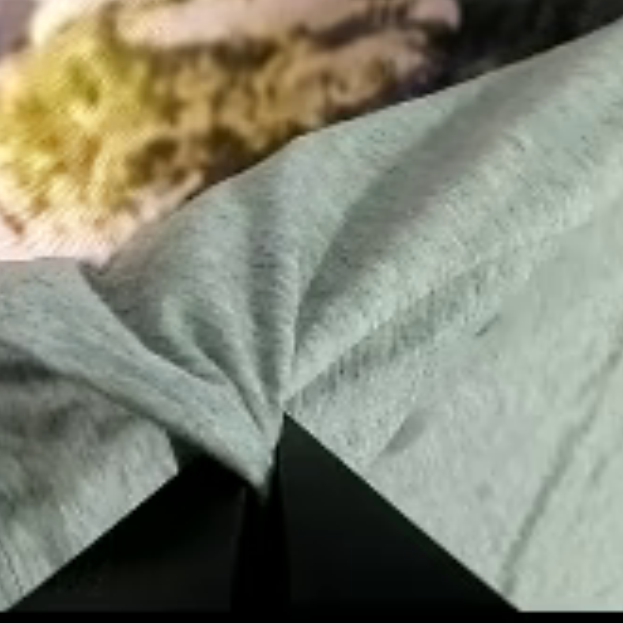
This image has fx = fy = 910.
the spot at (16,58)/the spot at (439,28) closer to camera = the spot at (16,58)
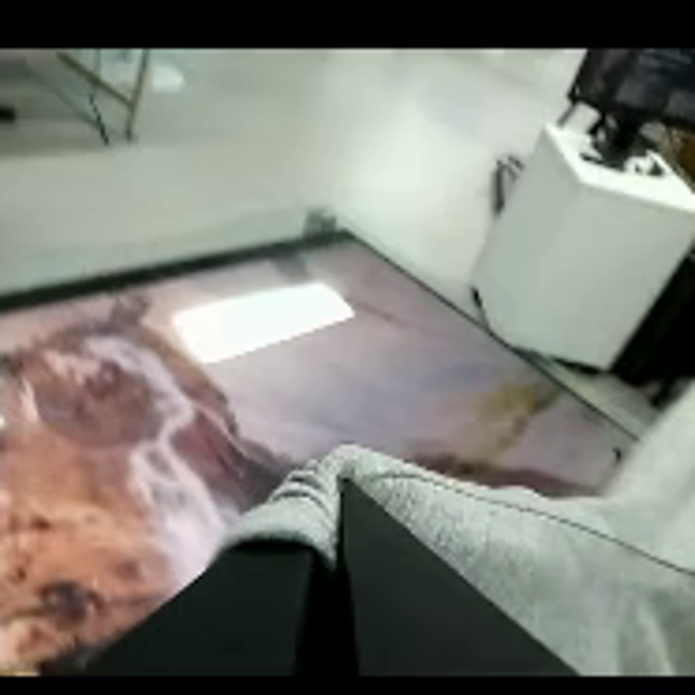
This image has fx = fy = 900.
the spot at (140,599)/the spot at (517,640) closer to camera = the spot at (517,640)
